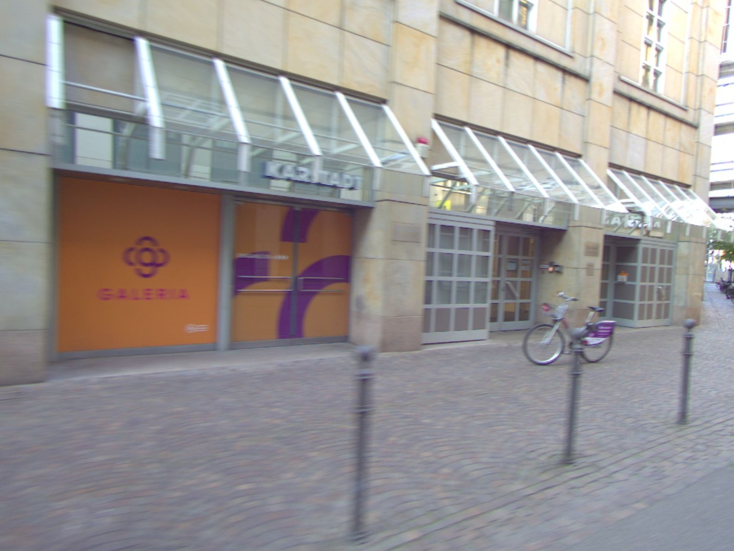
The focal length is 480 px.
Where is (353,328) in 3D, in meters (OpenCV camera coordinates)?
(-0.23, 0.88, 8.31)

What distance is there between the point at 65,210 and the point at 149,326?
1.76m

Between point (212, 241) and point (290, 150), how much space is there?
2.34 m

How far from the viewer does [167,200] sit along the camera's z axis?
273 inches

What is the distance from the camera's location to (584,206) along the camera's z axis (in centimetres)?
1052

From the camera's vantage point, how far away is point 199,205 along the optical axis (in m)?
7.17

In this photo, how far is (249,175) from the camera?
6.79m

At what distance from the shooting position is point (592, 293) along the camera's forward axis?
1092cm

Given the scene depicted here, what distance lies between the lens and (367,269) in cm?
796

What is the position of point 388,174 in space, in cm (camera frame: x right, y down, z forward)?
(36, -154, 761)

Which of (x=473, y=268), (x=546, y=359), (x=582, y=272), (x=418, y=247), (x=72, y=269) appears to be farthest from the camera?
(x=582, y=272)

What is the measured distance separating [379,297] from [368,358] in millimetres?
971

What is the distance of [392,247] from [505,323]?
4514 millimetres

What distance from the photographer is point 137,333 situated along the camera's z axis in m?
6.83

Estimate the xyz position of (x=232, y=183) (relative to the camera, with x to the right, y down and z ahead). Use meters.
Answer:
(-1.83, -1.21, 6.68)

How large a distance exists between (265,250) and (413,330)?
9.02ft

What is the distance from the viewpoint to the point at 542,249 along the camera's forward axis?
11.3 metres

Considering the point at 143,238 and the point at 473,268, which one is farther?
the point at 473,268

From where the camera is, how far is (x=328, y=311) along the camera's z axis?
27.6 ft

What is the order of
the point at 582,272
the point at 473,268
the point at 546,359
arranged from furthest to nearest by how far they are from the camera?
the point at 582,272 → the point at 473,268 → the point at 546,359

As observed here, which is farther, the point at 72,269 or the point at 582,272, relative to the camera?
the point at 582,272

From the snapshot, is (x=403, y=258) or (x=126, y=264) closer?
(x=126, y=264)

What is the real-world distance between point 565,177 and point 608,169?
186 cm
